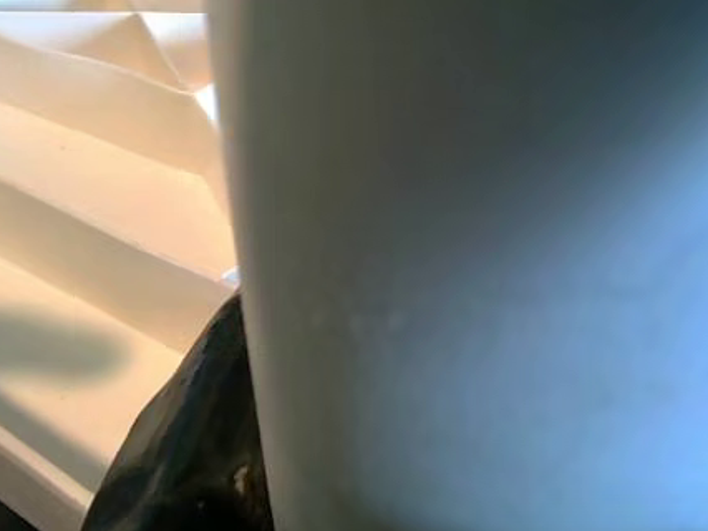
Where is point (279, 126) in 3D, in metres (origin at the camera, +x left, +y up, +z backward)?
(0.006, 0.011, -0.055)

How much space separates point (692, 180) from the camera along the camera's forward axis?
0.04 metres

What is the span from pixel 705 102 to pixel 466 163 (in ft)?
0.06

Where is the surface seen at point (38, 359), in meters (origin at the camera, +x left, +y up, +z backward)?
(0.082, -0.024, -0.182)

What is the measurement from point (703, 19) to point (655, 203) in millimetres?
13

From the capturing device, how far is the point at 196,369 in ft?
0.22

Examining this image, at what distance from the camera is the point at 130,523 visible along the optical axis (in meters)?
0.06

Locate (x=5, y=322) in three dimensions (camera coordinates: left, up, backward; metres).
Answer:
(0.096, -0.015, -0.191)

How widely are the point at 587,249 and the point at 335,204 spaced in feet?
0.07

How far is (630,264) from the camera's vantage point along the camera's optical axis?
0.05 meters

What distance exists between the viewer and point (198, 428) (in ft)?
0.21

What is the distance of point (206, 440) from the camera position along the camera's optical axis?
0.206 ft

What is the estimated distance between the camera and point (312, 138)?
0.175 feet

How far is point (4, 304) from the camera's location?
0.646 feet

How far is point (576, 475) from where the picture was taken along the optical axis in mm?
54
